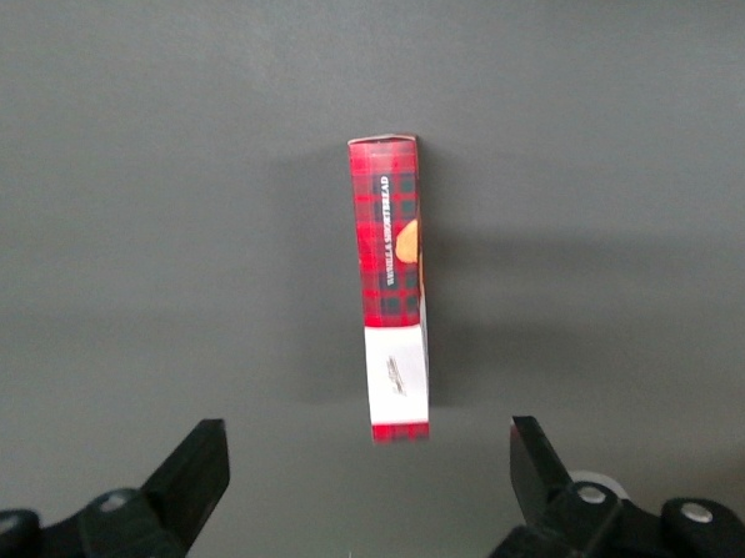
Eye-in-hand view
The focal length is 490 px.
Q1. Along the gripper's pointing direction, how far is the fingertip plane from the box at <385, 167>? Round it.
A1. 14 centimetres

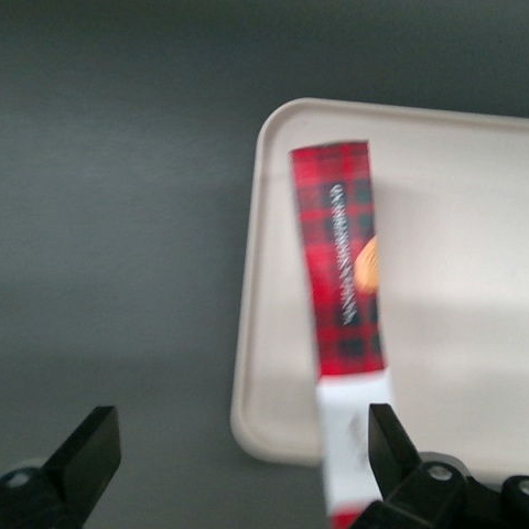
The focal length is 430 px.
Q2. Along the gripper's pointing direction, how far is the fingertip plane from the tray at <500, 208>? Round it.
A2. 17 centimetres

